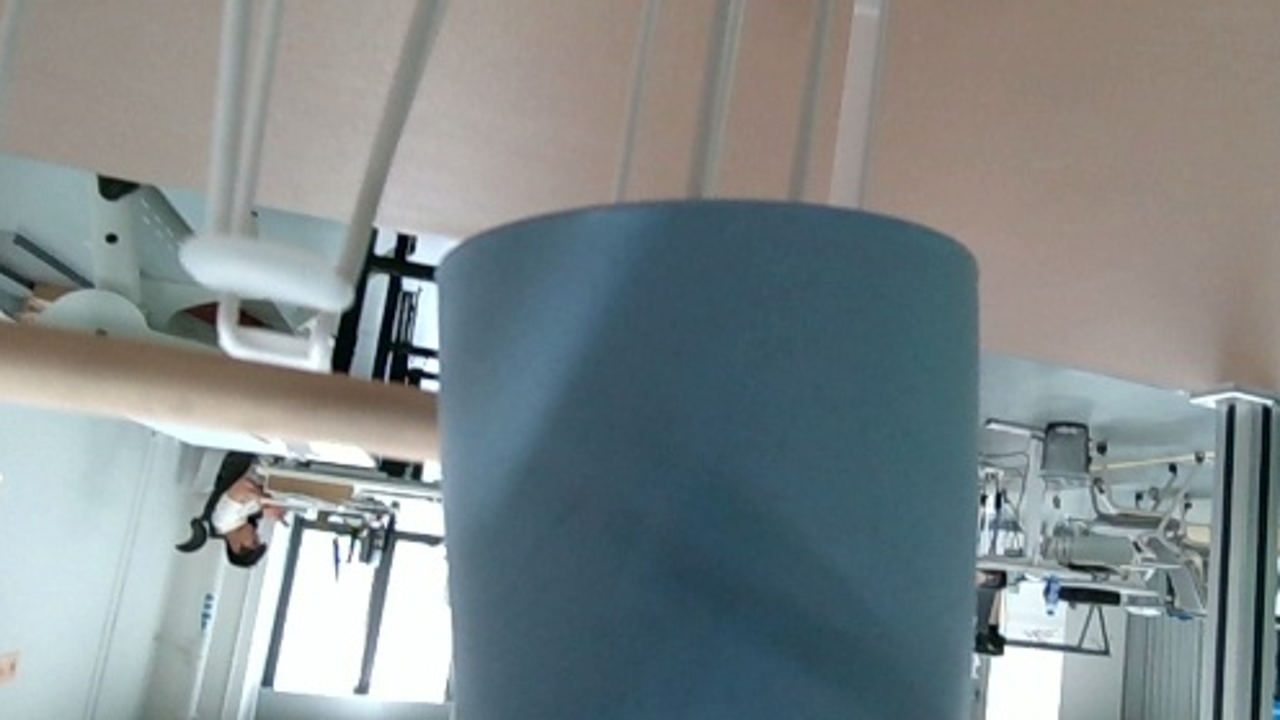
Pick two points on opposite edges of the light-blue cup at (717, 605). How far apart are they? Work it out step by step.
True size ≈ 6.1 cm
Endpoints: (452, 605), (971, 605)
Size in pixels = 971 - 452 = 519 px
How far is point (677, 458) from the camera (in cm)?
10.1
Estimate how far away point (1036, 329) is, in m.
0.70
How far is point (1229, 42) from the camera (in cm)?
32.3
